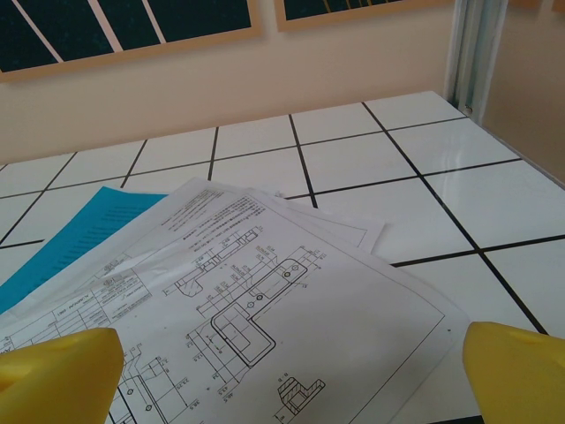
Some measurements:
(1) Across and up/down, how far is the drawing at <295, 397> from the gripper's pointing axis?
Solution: 0.4 centimeters right, 9.0 centimeters down
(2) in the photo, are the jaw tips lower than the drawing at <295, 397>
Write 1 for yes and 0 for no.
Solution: 0
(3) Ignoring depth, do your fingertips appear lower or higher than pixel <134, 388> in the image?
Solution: higher
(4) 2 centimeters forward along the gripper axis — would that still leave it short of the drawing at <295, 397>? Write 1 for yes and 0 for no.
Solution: 1
